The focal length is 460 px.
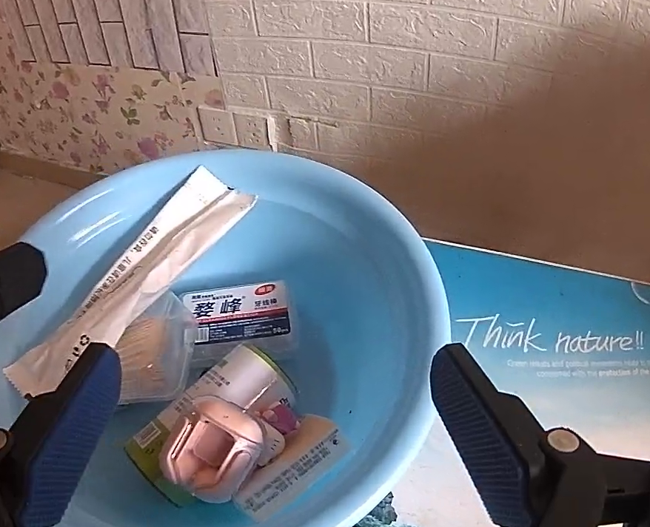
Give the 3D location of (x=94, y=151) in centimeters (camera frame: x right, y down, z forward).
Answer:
(-64.7, -30.9, 113.0)

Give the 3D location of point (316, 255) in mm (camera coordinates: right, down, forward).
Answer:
(-5, -5, 291)

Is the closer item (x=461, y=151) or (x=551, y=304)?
(x=551, y=304)

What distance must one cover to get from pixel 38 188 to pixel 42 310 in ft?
4.439

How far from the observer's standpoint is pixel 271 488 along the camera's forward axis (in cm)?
19.4

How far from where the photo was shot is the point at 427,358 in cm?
18.6

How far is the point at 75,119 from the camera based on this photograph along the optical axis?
105.4 centimetres

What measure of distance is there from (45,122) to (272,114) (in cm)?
79.5

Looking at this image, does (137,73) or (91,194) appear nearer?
(91,194)

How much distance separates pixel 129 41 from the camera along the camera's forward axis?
0.798m

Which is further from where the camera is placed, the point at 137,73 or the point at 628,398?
the point at 137,73

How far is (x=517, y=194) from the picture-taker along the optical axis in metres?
0.763

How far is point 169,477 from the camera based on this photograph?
0.592 ft

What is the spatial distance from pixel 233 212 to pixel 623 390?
0.960ft

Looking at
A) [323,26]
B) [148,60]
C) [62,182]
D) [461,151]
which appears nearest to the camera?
[323,26]

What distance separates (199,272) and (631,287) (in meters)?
0.347

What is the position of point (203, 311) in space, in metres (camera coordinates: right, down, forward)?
(-0.078, 0.032, 0.286)

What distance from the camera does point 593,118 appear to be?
59.9cm

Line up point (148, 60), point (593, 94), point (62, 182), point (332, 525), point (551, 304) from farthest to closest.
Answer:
point (62, 182), point (148, 60), point (593, 94), point (551, 304), point (332, 525)

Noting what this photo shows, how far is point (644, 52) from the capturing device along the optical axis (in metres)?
0.485

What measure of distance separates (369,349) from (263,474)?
0.308 feet

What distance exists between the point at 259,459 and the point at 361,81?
0.653 meters

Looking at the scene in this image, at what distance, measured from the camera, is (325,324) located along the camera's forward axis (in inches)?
11.54
